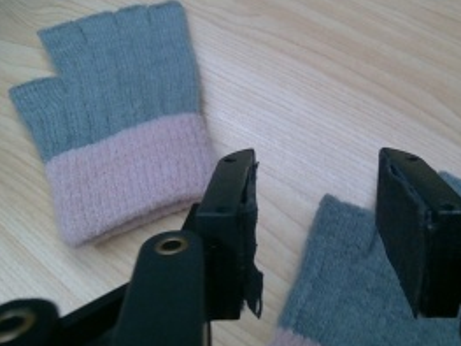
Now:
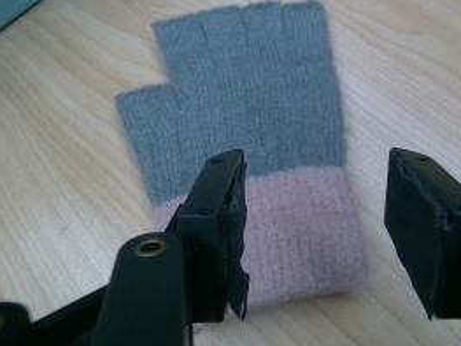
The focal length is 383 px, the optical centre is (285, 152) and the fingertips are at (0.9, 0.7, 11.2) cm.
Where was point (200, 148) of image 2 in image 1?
[84, 118]
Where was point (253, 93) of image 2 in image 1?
[124, 72]
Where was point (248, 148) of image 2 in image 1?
[120, 110]
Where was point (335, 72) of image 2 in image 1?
[192, 50]
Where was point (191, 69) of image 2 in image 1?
[74, 62]
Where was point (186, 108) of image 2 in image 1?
[71, 91]
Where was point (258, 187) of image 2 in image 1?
[129, 135]
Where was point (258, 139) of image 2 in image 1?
[129, 103]
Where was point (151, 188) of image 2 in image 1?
[42, 150]
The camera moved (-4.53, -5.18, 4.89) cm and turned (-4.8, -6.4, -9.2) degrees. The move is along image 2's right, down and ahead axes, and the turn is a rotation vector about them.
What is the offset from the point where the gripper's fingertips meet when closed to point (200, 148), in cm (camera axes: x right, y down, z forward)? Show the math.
Match in image 1: (84, 118)
Lens distortion: small
With the camera's turn undone = (84, 118) rotated by (4.8, 6.4, 9.2) degrees = (143, 61)
Disparity in y = 61 - 148 = -87 px
Pixels from centre = 61 - 152 = -91 px
Depth = (focal length · move down - pixels from centre · move ahead) / disparity = (383 · (-5.18) - (-91) · 4.89) / (-87) = (-1983.94 - (-444.99)) / (-87) = -1538.95 / (-87) = 17.7 cm
Right of the camera = (x - centre x) · depth / focal length = (200 - 285) · 17.7 / 383 = -3.9 cm
Down from the camera = (y - centre y) · depth / focal length = (148 - 152) · 17.7 / 383 = -0.2 cm
From the fingertips = (right, down, depth) - fingertips = (-3.9, -0.2, 17.7) - (0.9, 0.7, 11.2) = (-4.8, -0.9, 6.5) cm
If I closed now, would that point be between the fingertips? no
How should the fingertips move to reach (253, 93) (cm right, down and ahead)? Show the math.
Match in image 1: (124, 72)
Lens distortion: small
With the camera's turn undone = (124, 72) rotated by (4.8, 6.4, 9.2) degrees = (186, 20)
Disparity in y = 20 - 93 = -73 px
Pixels from centre = 20 - 152 = -132 px
Depth = (focal length · move down - pixels from centre · move ahead) / disparity = (383 · (-5.18) - (-132) · 4.89) / (-73) = (-1983.94 - (-645.48)) / (-73) = -1338.46 / (-73) = 18.3 cm
Right of the camera = (x - centre x) · depth / focal length = (253 - 285) · 18.3 / 383 = -1.5 cm
Down from the camera = (y - centre y) · depth / focal length = (93 - 152) · 18.3 / 383 = -2.8 cm
From the fingertips = (right, down, depth) - fingertips = (-1.5, -2.8, 18.3) - (0.9, 0.7, 11.2) = (-2.4, -3.5, 7.1) cm
If I closed now, would that point be between the fingertips? no
